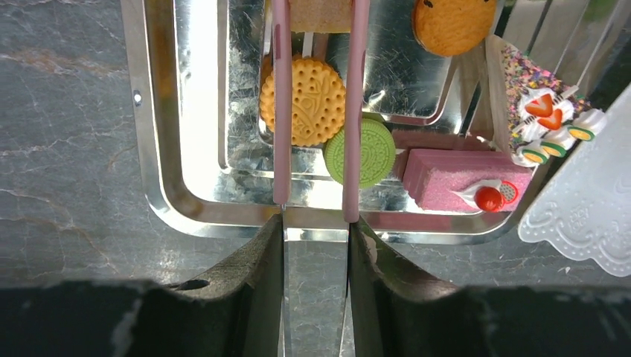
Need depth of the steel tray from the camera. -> 6.4 inches
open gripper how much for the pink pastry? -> 1.5 inches
